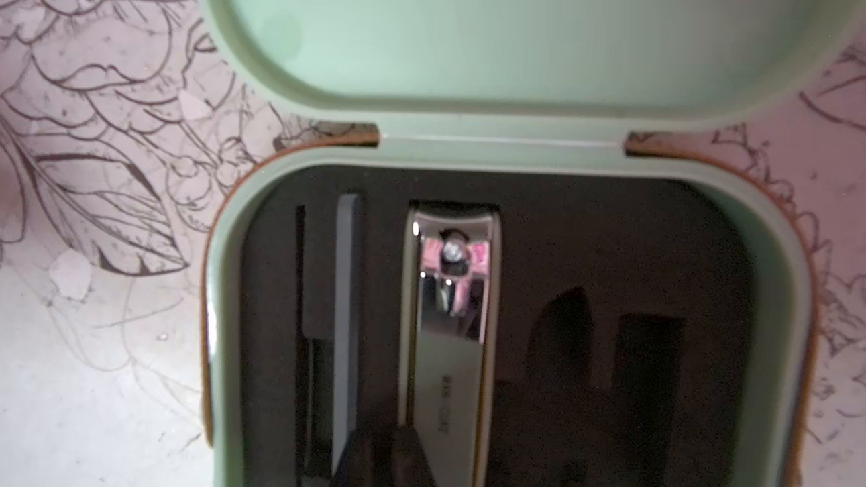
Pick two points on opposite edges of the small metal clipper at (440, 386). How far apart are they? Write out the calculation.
Real span ≈ 1.9 cm
Edge pixels: (399, 384), (492, 389)
Apparent span = sqrt((492 - 399)^2 + (389 - 384)^2) = 93 px
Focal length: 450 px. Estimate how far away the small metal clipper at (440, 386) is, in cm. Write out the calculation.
Distance = focal length * real span / apparent span = 450 * 1.9 / 93 = 9.2 cm
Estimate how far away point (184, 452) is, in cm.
11.6
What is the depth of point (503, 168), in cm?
8.0
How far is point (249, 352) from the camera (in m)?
0.095
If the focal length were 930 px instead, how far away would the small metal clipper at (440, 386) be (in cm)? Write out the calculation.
Distance = focal length * real span / apparent span = 930 * 1.9 / 93 = 19.0 cm
